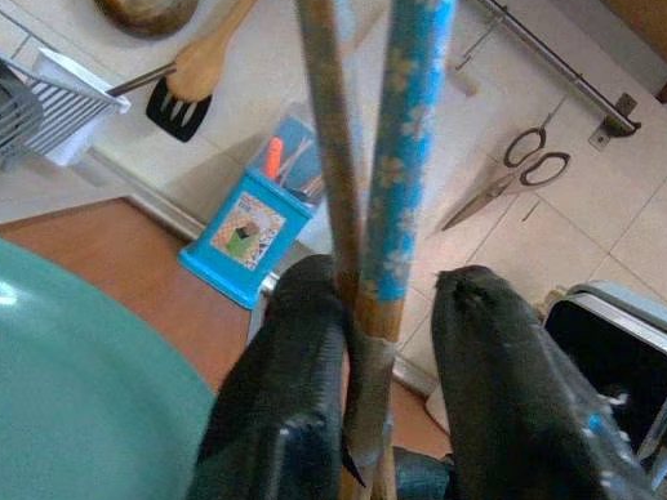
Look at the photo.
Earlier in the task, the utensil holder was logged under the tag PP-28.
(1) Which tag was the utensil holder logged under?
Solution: The utensil holder was logged under the tag PP-28.
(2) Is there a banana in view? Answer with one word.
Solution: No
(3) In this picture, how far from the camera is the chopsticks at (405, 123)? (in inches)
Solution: I'd say 2.5 inches.
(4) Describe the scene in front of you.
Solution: You are looking at a kitchen area with a tiled wall, where your black gripper fingers are around wooden sticks with blue patterned ends. A pair of scissors and a metal rail are on the wall, and a blue holder and some cooking utensils are nearby. Part of a large green round object is visible at the lower left.
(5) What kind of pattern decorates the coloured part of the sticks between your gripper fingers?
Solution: They have a pale golden floral pattern on a blue background.
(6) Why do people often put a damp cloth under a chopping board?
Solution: A damp cloth helps stop the board from sliding around while someone is cutting.
